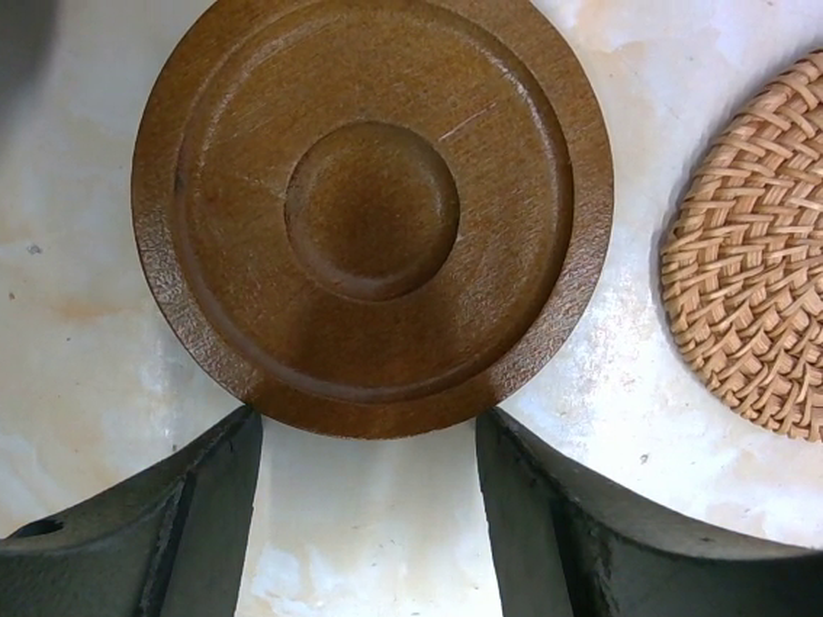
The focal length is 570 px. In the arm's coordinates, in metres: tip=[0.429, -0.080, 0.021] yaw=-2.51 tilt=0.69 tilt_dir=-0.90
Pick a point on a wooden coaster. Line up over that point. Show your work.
Wooden coaster: pixel (373, 180)
Going straight down, the gripper lands at: (369, 422)
Gap right in the picture: about 0.001 m
Gap up in the picture: about 0.061 m
Picture right, in the arm's axes = (cos(yaw), sin(yaw)) = (cos(-2.51), sin(-2.51)) = (-0.807, -0.590)
Picture up, in the arm's axes = (-sin(yaw), cos(yaw)) = (0.590, -0.807)
Move = gap right * picture right + gap up * picture up = 0.001 * (-0.807, -0.590) + 0.061 * (0.590, -0.807) = (0.035, -0.050) m
New position = tip + move = (0.429, -0.080) + (0.035, -0.050) = (0.464, -0.130) m
Distance to move = sqrt(0.035^2 + (-0.050)^2) = 0.061 m
Already lined up (within 0.02 m)? 0.061 >= 0.02, so no
